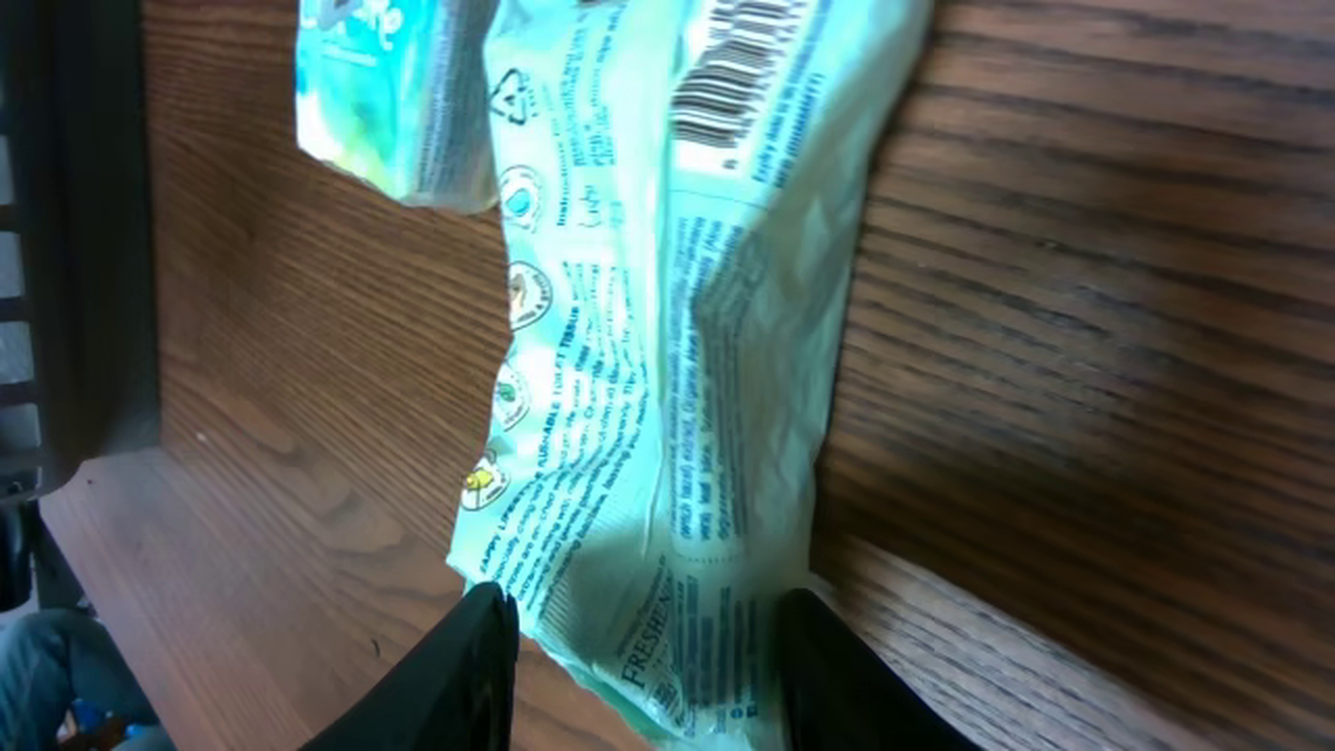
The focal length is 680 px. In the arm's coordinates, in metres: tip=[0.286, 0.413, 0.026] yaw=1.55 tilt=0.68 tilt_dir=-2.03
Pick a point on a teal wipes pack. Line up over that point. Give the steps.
Teal wipes pack: pixel (689, 113)
Where the gripper would land: (662, 618)
Error right in the picture ≈ 0.003 m
Error up in the picture ≈ 0.068 m
Picture right, in the arm's axes = (cos(yaw), sin(yaw)) = (cos(1.55), sin(1.55)) = (0.021, 1.000)
Picture up, in the arm's axes = (-sin(yaw), cos(yaw)) = (-1.000, 0.021)
Move = error right × picture right + error up × picture up = 0.003 × (0.021, 1.000) + 0.068 × (-1.000, 0.021) = (-0.068, 0.004) m
New position = tip + move = (0.286, 0.413) + (-0.068, 0.004) = (0.218, 0.417) m
Length of the move = √((-0.068)² + 0.004²) = 0.068 m
Lined up before the move (within 0.02 m)? 0.068 ≥ 0.02, so no
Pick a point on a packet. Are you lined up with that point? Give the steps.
Packet: pixel (391, 82)
Where the gripper would land: (662, 618)
Error right in the picture ≈ -0.066 m
Error up in the picture ≈ 0.083 m
Picture right, in the arm's axes = (cos(yaw), sin(yaw)) = (cos(1.55), sin(1.55)) = (0.021, 1.000)
Picture up, in the arm's axes = (-sin(yaw), cos(yaw)) = (-1.000, 0.021)
Move = error right × picture right + error up × picture up = -0.066 × (0.021, 1.000) + 0.083 × (-1.000, 0.021) = (-0.084, -0.064) m
New position = tip + move = (0.286, 0.413) + (-0.084, -0.064) = (0.202, 0.349) m
Length of the move = √((-0.084)² + (-0.064)²) = 0.106 m
Lined up (within 0.02 m)? 0.106 ≥ 0.02, so no
